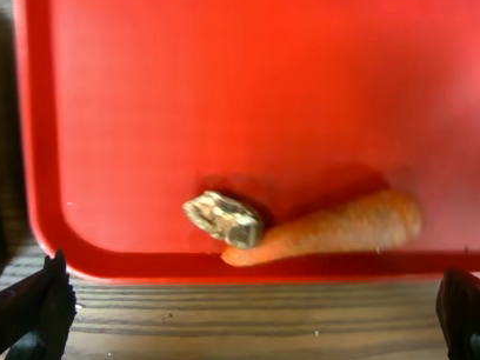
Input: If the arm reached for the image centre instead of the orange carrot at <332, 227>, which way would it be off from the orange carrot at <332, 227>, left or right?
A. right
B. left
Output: B.
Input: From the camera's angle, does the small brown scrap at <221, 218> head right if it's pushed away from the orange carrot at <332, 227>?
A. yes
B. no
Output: B.
